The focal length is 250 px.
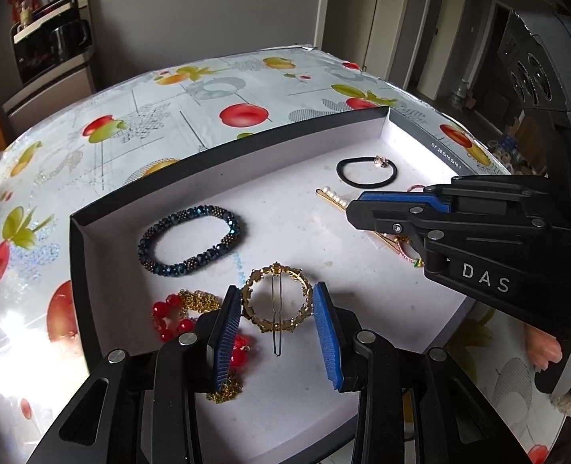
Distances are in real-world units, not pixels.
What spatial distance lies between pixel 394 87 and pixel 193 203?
0.422 m

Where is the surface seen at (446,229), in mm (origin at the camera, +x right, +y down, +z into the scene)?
(66, -1, 85)

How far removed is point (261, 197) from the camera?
0.178m

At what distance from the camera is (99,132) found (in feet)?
0.768

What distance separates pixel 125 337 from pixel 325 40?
7.258 feet

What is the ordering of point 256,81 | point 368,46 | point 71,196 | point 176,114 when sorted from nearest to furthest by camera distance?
point 71,196 → point 176,114 → point 256,81 → point 368,46

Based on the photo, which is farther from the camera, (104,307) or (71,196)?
(71,196)

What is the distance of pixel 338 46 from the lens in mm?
1636

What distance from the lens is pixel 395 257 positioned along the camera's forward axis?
6.19 inches

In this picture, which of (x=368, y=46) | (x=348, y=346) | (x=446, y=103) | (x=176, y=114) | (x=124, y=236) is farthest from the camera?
(x=446, y=103)

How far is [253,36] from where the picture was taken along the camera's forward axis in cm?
105.1

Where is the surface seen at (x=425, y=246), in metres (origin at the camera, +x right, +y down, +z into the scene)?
(0.054, 0.005, 0.084)

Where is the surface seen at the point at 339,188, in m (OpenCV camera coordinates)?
(0.043, -0.035, 0.190)

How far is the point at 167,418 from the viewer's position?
4.2 centimetres

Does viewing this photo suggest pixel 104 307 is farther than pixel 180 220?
No

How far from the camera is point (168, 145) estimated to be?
0.710 feet

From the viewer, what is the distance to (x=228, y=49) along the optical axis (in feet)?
3.436

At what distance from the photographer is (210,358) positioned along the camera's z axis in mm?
71

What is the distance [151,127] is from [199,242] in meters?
0.185

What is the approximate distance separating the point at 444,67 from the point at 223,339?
342.2cm

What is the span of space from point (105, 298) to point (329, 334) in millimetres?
131

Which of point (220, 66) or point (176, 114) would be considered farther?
point (220, 66)

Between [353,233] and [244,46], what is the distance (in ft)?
4.625
